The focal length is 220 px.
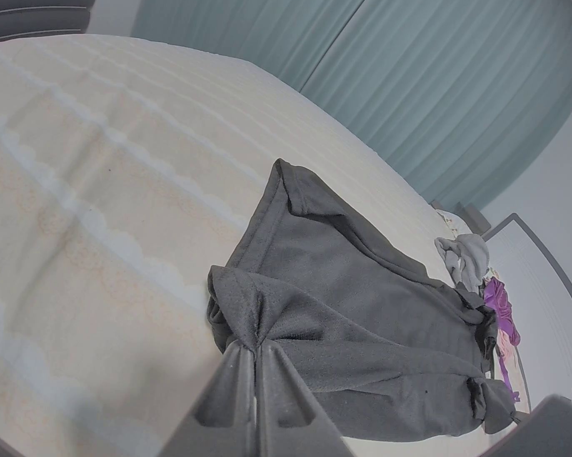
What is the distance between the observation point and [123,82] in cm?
20.4

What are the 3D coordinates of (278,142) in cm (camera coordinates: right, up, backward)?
(-1.1, 13.9, -33.9)

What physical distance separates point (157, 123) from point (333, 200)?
212mm

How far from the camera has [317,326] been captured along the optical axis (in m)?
0.142

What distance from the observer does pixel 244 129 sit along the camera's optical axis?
0.980 ft

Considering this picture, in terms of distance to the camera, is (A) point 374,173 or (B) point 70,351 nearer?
(B) point 70,351

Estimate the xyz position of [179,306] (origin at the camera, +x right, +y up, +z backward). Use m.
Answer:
(-0.056, -0.042, -0.102)

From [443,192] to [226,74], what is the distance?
1.759m

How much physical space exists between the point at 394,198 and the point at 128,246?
26.11 inches

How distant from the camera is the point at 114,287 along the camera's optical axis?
0.086 metres

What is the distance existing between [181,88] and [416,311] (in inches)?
18.41

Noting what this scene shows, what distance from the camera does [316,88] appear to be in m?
1.331

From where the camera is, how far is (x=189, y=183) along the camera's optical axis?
0.165 metres

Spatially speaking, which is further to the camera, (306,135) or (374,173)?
(374,173)

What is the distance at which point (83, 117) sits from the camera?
0.431 ft

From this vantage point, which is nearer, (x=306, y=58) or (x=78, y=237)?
(x=78, y=237)

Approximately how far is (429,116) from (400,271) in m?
1.533

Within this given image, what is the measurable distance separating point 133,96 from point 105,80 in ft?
0.183

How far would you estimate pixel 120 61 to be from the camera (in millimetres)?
240

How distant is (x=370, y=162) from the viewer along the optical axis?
2.569ft

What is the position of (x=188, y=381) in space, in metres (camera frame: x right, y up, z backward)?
(-0.044, -0.073, -0.082)

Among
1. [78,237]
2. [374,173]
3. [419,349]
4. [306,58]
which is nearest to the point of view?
[78,237]

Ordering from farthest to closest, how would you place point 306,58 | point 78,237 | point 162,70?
1. point 306,58
2. point 162,70
3. point 78,237
